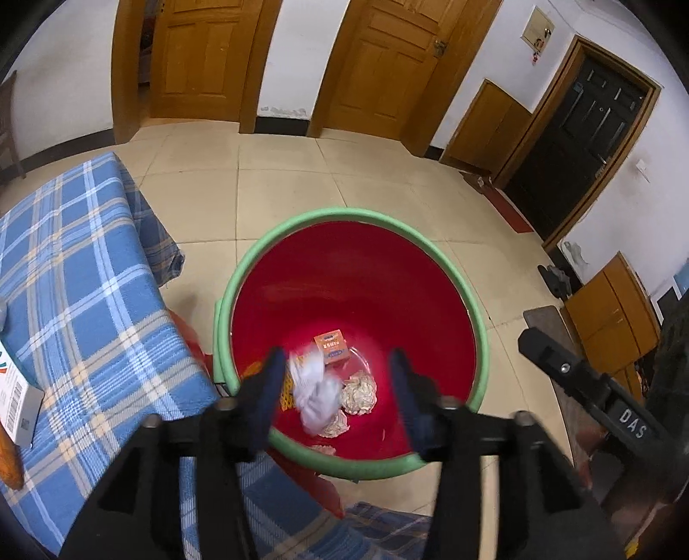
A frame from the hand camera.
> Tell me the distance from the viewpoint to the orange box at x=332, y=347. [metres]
0.404 m
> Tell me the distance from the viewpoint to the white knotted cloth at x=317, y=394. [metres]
0.352 m
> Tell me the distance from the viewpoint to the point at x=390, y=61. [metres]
1.376 m
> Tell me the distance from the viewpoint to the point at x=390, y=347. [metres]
0.401 m
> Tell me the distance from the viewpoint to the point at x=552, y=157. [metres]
1.632 m
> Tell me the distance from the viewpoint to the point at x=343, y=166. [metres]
1.432 m
